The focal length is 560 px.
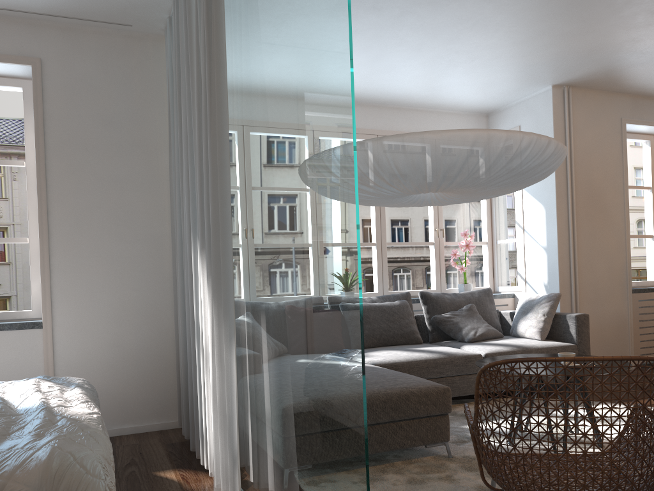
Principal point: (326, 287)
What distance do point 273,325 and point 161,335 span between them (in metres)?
2.12

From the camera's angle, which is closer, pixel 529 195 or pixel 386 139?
pixel 386 139

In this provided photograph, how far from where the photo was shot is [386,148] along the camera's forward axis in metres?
2.58

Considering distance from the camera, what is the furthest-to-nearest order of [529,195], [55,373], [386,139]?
[529,195], [55,373], [386,139]

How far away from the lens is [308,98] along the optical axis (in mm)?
1698

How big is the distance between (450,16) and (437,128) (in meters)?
2.15

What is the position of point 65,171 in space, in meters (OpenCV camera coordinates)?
(-1.75, -0.78, 3.78)

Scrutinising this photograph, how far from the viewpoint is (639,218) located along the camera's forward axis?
45.9 m

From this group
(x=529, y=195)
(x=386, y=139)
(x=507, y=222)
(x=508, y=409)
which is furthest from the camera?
(x=507, y=222)

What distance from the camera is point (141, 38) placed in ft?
13.0

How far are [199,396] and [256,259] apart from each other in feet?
3.42

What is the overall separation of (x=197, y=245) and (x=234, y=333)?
0.78 metres

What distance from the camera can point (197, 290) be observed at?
2988 millimetres

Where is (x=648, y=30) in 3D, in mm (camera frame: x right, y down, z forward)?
(2410, -1929, 4232)

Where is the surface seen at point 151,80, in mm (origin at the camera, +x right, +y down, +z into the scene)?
(-1238, -1462, 3990)

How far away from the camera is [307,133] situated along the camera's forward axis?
171 centimetres

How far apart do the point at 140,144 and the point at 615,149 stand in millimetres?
4559

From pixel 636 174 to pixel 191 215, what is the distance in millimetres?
51190

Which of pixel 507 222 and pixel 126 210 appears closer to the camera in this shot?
pixel 126 210

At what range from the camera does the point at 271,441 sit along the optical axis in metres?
2.22

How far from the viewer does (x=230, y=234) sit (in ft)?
7.88

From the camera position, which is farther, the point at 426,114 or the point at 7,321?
the point at 426,114

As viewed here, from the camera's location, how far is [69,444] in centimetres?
170
